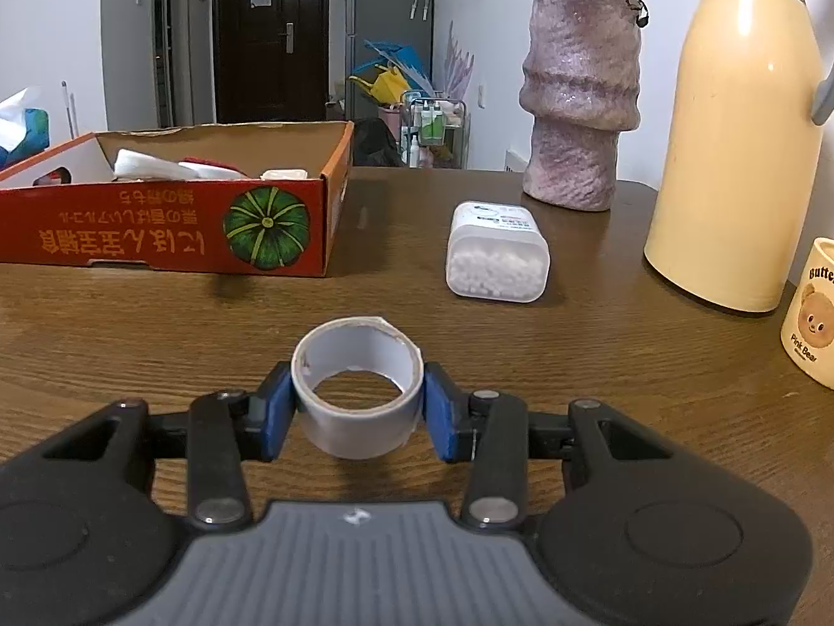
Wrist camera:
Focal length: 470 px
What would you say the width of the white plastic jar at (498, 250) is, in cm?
Roughly 6.4 centimeters
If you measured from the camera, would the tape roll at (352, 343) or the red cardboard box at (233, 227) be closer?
The tape roll
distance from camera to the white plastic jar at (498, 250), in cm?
Roughly 27.9 centimeters
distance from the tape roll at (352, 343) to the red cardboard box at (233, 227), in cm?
Roughly 17.6 centimeters
